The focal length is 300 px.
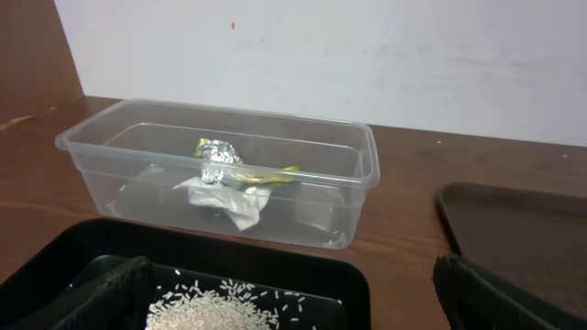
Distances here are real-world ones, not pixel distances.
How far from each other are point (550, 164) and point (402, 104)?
26.9 cm

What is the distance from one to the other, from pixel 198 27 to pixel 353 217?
463 mm

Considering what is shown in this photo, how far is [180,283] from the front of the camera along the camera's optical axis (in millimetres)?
271

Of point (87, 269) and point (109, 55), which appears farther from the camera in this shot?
point (109, 55)

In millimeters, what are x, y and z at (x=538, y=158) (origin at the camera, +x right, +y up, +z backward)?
(433, 14, -524)

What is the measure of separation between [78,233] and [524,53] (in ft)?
2.246

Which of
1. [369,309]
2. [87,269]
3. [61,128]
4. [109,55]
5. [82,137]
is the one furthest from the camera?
[109,55]

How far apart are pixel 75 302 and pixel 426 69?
0.588m

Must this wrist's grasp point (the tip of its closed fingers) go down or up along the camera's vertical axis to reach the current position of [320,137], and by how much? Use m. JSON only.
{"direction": "up", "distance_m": 0.070}

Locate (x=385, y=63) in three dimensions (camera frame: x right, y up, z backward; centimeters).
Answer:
(16.4, 18.6, -54.0)

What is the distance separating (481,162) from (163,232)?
49.3cm

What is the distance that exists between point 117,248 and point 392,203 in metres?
0.322

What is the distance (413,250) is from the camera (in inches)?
12.79

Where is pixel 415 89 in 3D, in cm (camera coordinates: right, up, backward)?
(22.6, 14.4, -55.7)

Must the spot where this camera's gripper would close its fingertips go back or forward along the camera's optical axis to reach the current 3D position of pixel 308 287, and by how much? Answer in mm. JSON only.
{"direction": "forward", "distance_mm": 172}

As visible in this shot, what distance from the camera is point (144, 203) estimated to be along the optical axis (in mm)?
322

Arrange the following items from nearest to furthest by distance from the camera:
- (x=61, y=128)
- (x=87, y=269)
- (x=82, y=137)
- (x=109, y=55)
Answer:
(x=87, y=269)
(x=82, y=137)
(x=61, y=128)
(x=109, y=55)

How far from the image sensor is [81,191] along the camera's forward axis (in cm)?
37.8

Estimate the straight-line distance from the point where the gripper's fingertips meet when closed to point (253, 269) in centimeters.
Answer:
19.0

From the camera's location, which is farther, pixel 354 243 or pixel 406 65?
pixel 406 65

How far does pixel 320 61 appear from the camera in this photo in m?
0.553

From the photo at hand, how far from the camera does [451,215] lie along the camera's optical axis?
37.3 centimetres

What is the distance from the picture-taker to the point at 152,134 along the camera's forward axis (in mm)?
407

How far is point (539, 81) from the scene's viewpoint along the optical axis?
1.718 feet

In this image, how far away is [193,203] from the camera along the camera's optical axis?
312 mm

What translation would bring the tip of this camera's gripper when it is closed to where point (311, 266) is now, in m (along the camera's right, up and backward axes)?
(0.015, -0.054, -0.164)

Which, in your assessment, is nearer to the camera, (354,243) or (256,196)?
(256,196)
